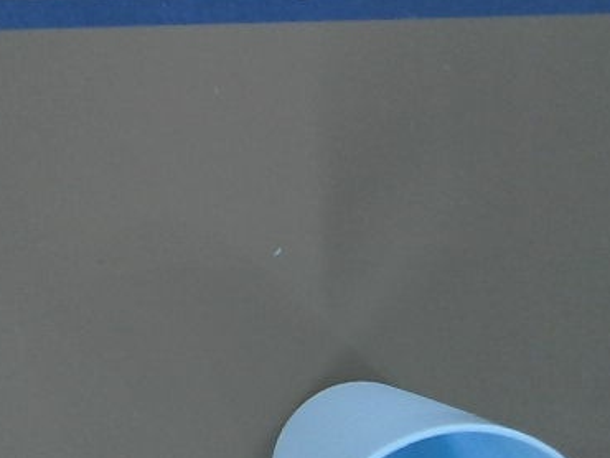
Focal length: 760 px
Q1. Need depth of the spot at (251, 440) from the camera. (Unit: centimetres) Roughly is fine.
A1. 25 cm

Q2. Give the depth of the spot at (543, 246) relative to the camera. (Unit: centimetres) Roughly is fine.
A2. 27 cm

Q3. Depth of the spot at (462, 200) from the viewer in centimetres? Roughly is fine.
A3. 26 cm

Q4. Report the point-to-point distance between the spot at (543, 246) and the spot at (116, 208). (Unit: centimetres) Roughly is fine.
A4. 15 cm

